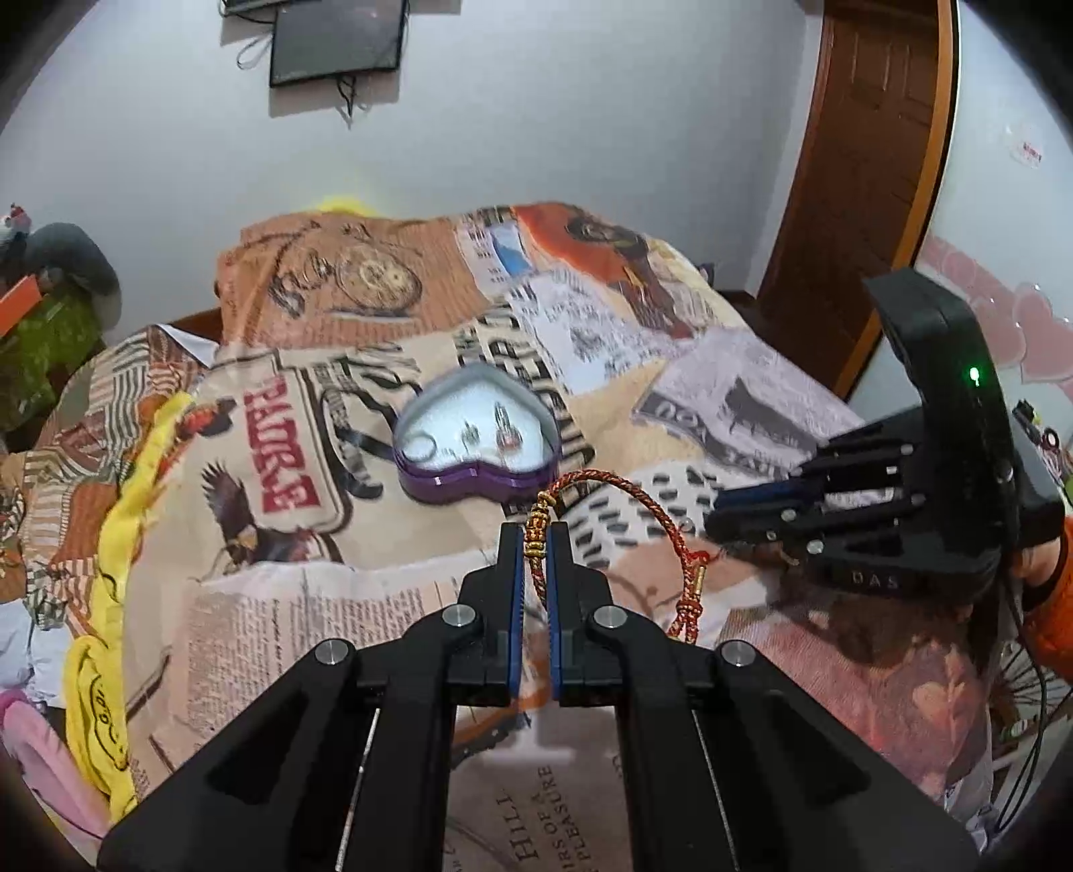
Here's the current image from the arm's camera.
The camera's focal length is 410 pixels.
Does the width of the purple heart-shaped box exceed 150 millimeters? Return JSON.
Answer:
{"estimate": false}
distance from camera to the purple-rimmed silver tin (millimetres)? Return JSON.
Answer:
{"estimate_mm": 235}
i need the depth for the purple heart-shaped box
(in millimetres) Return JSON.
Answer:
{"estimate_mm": 254}
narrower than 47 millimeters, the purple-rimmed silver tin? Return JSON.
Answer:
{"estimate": false}
